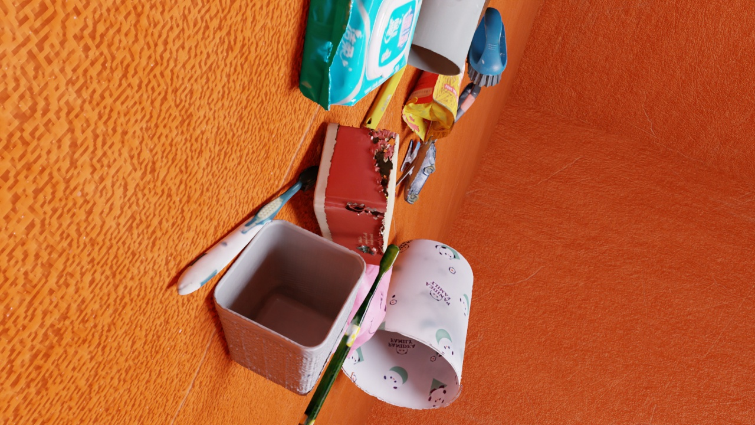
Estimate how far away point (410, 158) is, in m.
0.873
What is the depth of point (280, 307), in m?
0.399
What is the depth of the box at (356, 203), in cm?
52.4
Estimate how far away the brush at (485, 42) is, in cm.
78.9
